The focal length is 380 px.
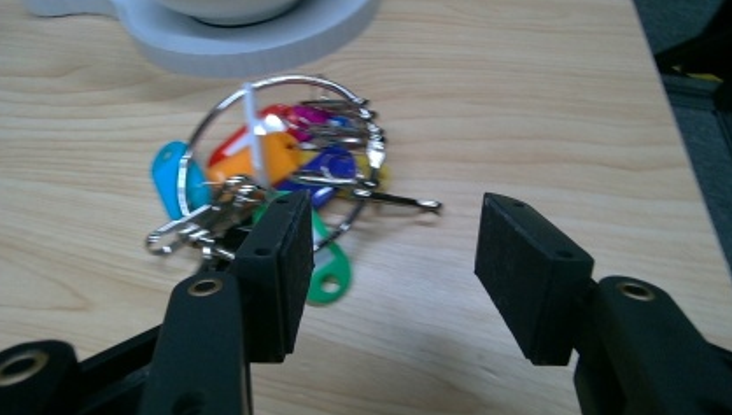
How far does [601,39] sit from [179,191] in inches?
9.48

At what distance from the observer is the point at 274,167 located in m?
0.160

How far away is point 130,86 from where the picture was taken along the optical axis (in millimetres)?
213

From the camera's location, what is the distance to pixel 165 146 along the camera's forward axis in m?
0.175

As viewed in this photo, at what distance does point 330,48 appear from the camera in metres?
0.218

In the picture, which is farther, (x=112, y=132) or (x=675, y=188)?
(x=112, y=132)

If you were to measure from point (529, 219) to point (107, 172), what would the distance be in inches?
7.22

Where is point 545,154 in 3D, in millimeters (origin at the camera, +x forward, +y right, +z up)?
(172, 81, 24)

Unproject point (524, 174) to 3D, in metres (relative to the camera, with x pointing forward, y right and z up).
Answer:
(0.167, 0.069, 0.015)

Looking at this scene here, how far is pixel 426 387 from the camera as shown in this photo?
0.121m

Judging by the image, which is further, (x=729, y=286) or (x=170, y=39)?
(x=170, y=39)

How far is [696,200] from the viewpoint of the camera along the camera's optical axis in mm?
156

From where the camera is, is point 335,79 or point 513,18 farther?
point 513,18

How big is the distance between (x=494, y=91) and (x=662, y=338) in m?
0.164

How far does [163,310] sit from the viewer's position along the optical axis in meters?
0.139

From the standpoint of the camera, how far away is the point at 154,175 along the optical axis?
169 millimetres

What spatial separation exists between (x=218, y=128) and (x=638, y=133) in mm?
203

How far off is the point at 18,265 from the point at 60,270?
0.019 meters

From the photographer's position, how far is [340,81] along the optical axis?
20.7 centimetres

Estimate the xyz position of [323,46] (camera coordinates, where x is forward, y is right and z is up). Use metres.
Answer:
(0.215, -0.024, 0.091)

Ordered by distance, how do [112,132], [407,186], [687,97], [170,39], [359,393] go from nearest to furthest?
[359,393] → [407,186] → [112,132] → [170,39] → [687,97]

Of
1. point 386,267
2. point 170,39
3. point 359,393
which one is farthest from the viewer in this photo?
point 170,39

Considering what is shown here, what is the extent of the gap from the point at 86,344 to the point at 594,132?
8.95 inches
